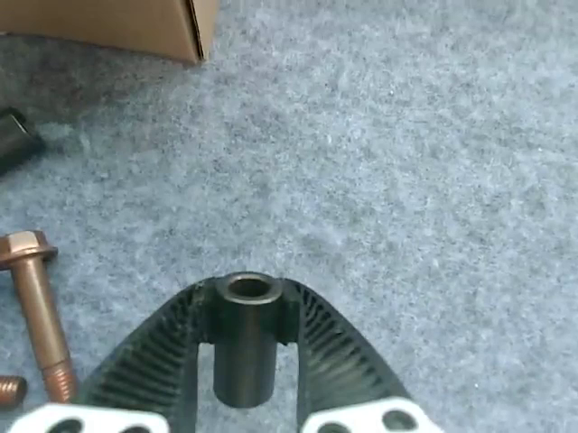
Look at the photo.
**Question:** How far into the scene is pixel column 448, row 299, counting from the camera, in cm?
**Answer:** 15.2 cm.

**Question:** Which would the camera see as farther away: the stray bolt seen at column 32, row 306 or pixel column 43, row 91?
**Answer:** Pixel column 43, row 91.

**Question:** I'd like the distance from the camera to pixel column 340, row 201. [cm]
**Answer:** 15.6 cm.

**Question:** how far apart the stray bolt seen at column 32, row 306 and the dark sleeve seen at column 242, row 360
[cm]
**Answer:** 7.3 cm.

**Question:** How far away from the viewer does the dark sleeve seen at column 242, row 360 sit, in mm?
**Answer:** 109 mm.

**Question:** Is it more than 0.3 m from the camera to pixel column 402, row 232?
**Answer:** No.

